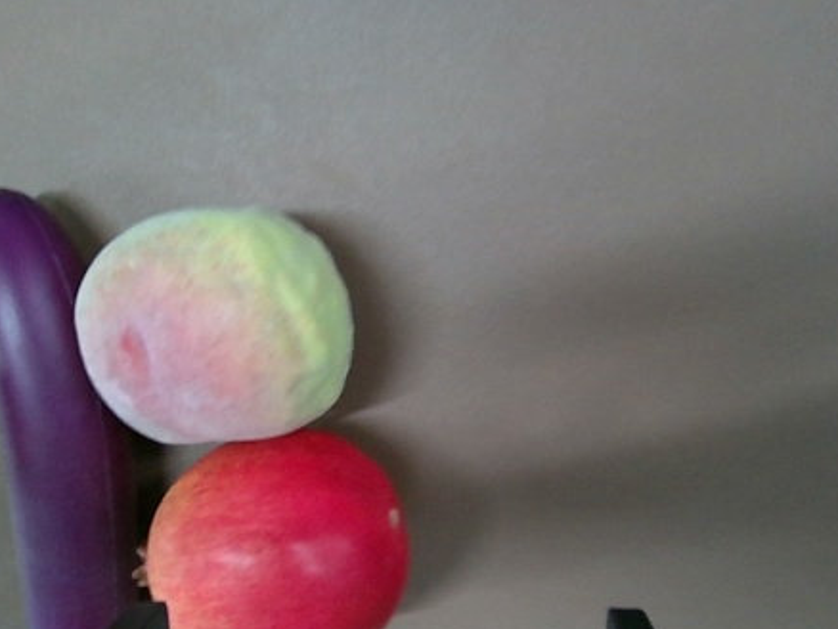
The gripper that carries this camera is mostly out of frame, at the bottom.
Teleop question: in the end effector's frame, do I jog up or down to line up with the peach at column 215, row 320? up
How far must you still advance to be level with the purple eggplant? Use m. 0.082 m
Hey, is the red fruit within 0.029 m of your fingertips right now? no
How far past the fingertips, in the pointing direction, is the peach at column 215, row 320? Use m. 0.037 m
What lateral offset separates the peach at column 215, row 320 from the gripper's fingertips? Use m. 0.048 m to the left
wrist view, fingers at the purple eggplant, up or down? up
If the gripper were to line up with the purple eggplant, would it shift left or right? left
